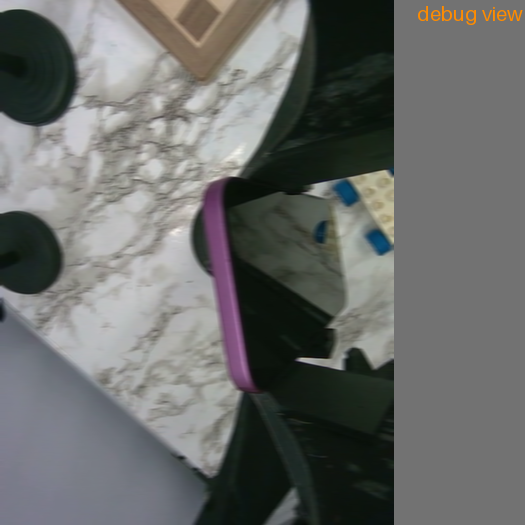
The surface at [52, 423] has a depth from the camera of 43.0 cm.
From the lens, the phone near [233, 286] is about 10.5 cm away.
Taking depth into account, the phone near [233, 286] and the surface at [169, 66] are 31.3 cm apart.
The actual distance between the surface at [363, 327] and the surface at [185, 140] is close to 29.8 cm.
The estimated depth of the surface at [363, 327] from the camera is 37.8 cm.
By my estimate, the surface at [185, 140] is 35.2 cm from the camera.
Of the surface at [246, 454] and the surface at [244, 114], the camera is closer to the surface at [246, 454].
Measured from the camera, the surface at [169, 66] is 33.3 cm away.
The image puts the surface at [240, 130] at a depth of 33.9 cm.
